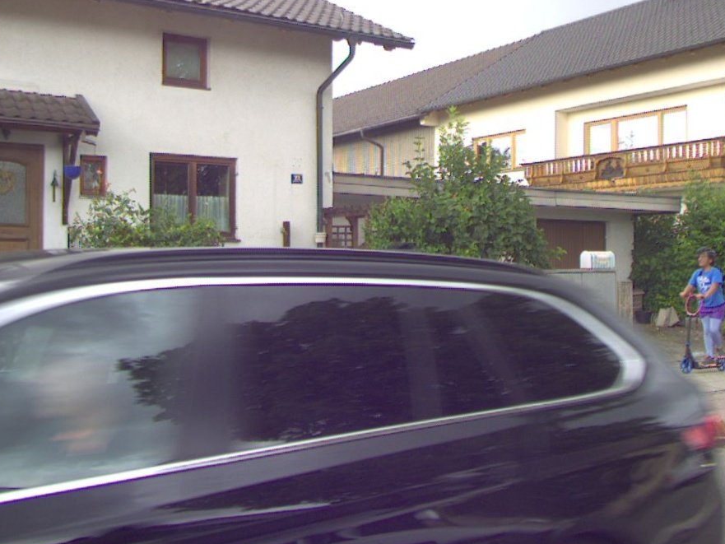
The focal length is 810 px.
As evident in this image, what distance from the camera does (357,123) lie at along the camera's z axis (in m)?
33.1

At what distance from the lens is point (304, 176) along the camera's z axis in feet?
44.2

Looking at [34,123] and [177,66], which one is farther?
[177,66]

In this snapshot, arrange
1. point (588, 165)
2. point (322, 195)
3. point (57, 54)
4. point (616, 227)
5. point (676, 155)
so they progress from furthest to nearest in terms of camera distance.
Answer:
1. point (588, 165)
2. point (676, 155)
3. point (616, 227)
4. point (322, 195)
5. point (57, 54)

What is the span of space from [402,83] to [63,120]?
27830 mm

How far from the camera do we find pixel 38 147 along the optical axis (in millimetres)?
11147

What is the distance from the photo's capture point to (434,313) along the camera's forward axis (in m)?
2.35

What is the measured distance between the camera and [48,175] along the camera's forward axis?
11.1 meters

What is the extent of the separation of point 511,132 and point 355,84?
18.3 m

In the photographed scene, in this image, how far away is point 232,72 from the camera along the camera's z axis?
41.6ft

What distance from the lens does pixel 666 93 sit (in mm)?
23453

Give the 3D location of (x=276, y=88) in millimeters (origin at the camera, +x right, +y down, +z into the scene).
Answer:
(-1443, -2901, 13145)

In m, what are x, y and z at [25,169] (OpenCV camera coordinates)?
(-4.78, -1.40, 11.11)

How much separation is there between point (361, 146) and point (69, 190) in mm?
23963

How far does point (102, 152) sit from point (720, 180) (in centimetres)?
1438

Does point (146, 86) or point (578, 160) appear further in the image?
point (578, 160)

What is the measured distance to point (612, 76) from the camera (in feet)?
79.1

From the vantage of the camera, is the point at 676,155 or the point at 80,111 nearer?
the point at 80,111

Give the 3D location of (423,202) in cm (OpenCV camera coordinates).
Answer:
(75, -86, 1040)

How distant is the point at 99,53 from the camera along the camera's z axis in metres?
11.5

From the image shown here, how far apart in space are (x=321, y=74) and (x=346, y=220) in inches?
93.2

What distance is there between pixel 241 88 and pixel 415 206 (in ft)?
13.8

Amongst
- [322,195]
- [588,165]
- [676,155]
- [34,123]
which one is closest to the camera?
[34,123]
